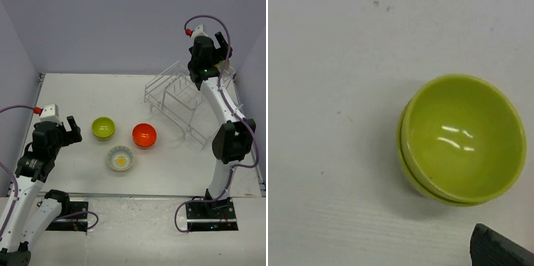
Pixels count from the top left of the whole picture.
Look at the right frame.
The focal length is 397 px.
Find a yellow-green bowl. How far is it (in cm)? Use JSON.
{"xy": [463, 139], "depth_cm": 37.9}
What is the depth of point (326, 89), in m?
0.386
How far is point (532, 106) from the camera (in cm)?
42.7
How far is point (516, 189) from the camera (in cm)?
40.2
